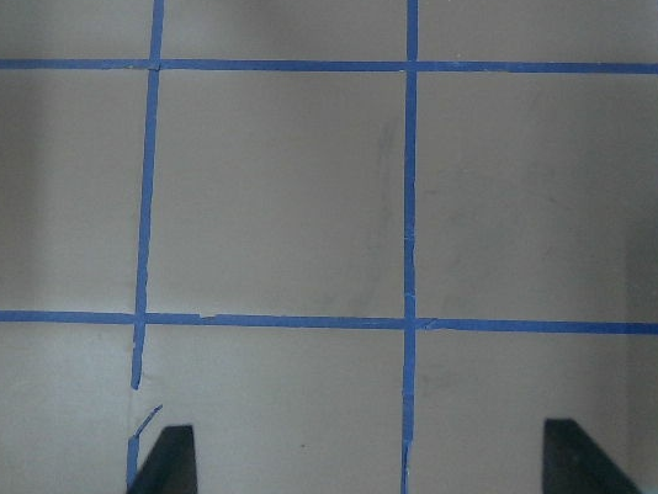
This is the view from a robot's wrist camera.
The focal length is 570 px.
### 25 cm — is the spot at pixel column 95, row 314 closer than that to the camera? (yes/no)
no

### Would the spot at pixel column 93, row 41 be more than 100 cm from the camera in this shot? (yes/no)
no

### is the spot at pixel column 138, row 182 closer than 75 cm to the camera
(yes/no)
yes

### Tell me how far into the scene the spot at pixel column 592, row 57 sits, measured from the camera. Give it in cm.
52.7 cm

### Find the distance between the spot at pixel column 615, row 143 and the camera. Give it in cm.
52.3 cm

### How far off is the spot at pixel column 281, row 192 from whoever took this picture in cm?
52.9 cm

